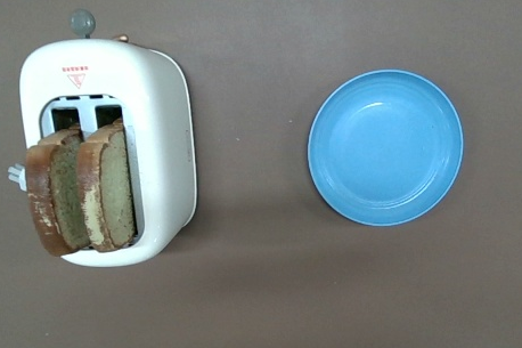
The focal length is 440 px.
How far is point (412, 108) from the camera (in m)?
0.565
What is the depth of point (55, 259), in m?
0.615
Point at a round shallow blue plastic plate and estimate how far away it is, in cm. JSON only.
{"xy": [384, 147], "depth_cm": 57.7}
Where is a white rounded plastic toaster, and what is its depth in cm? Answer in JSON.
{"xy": [151, 147], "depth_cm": 42.3}
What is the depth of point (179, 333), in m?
0.644
